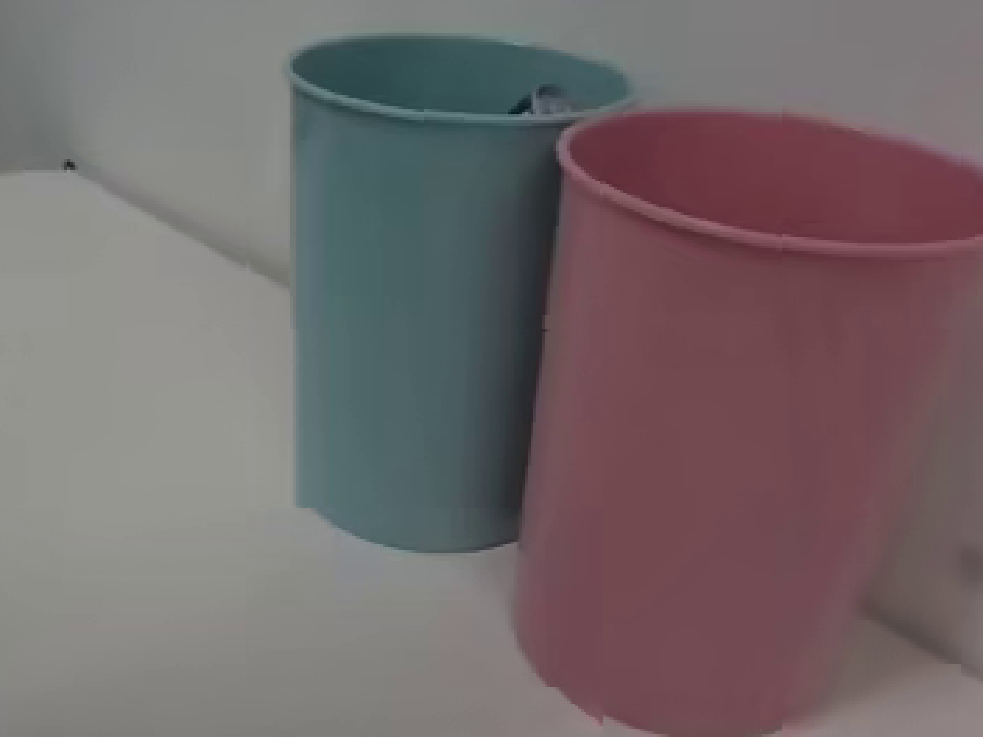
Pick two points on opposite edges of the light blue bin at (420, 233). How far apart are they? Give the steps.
True size ≈ 26.4 cm
Opposite edges: (459, 37), (459, 548)
Size in pixels = 548 − 37 = 511 px
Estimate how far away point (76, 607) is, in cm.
51.8
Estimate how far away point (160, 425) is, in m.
0.657
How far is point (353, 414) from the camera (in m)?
0.536
